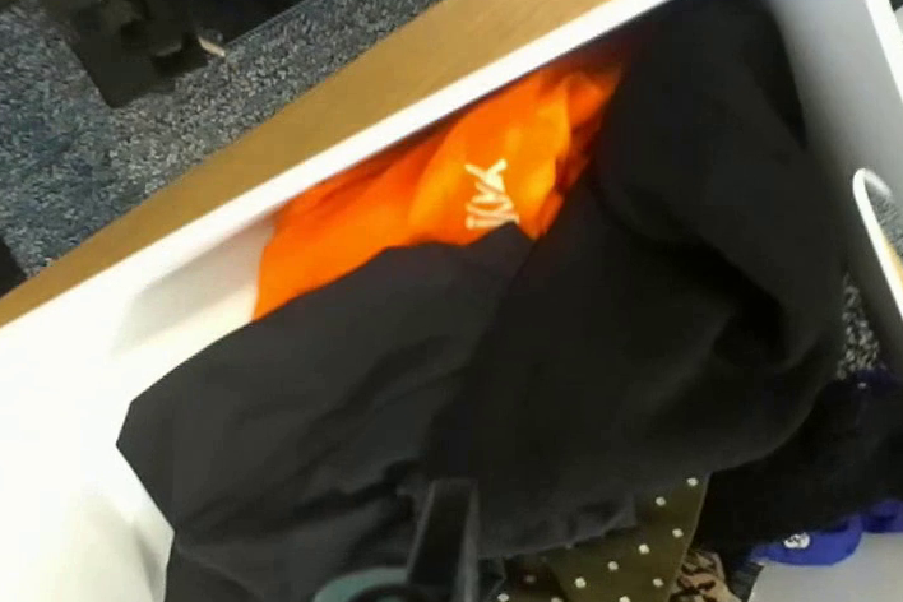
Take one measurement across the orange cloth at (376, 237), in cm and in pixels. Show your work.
Actual size ~ 17.4 cm
Edges: (255, 301), (598, 121)
Size in the image = sqrt((598 - 255)**2 + (301 - 121)**2) = 387 px
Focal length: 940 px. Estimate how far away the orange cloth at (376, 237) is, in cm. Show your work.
Depth = focal length * actual size / size in the image = 940 * 17.4 / 387 = 42.3 cm
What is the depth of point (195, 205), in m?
0.44
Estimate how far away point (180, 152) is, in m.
1.08
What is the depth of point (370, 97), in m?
0.44
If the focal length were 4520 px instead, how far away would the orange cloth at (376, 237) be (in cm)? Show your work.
Depth = focal length * actual size / size in the image = 4520 * 17.4 / 387 = 203.2 cm
